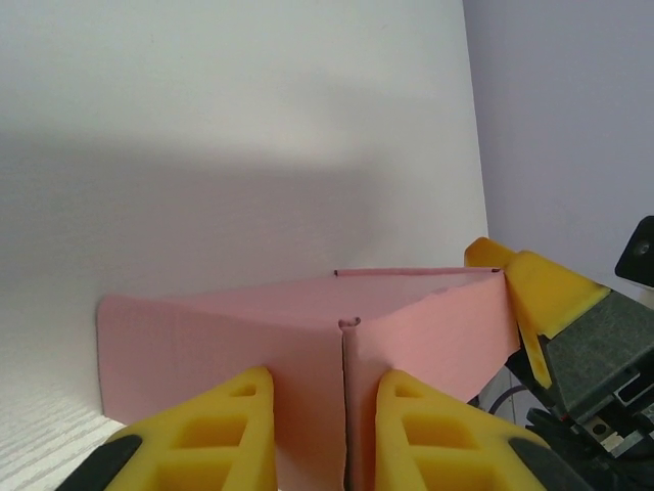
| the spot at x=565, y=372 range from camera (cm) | 18 |
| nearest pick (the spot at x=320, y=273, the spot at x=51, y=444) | spot at x=51, y=444 |
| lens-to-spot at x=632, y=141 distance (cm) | 52 |
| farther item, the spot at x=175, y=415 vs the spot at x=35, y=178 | spot at x=35, y=178 |
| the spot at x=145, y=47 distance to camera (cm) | 16 |
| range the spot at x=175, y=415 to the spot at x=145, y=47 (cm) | 15 |
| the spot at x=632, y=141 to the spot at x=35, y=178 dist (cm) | 64 |
